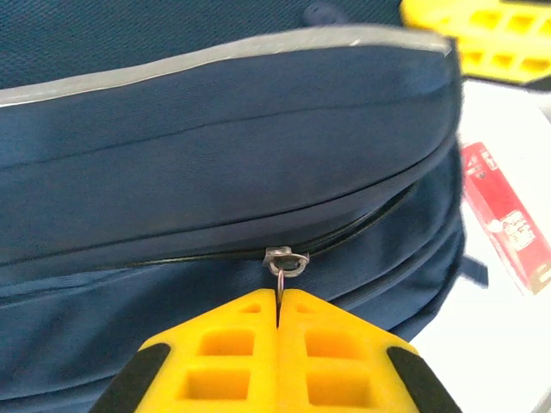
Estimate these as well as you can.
Any navy blue fabric backpack in view? Write 1 for yes and 0 for no.
1

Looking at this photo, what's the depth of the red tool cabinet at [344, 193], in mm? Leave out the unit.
Not found.

How far into the scene is the point at [539, 151], counting from the camera, in mm? Leave out the unit.
429

